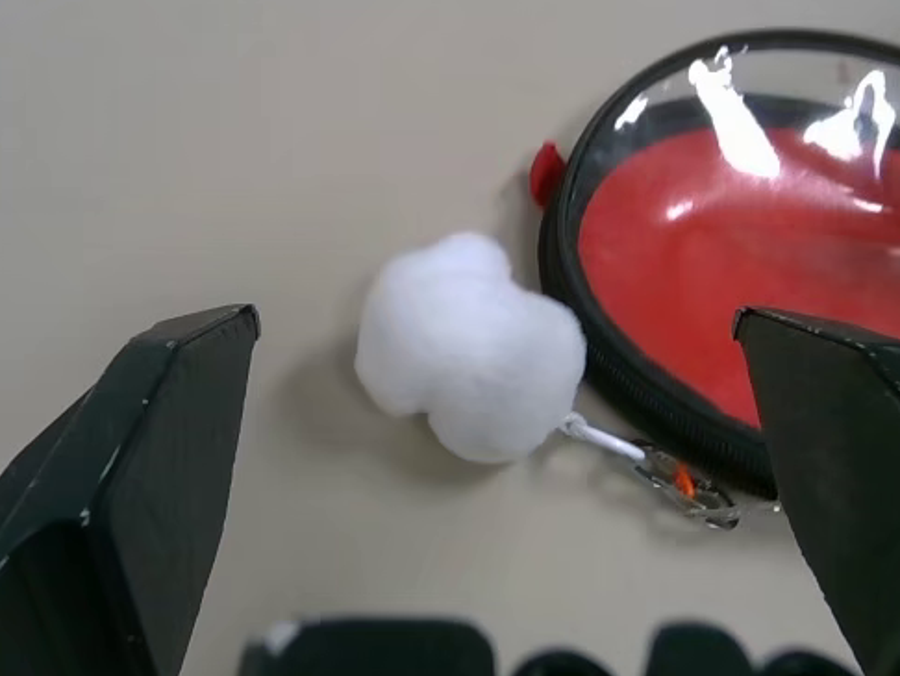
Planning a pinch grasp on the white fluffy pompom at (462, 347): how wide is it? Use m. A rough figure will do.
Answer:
0.06 metres.
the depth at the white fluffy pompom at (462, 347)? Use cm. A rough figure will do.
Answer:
17 centimetres.
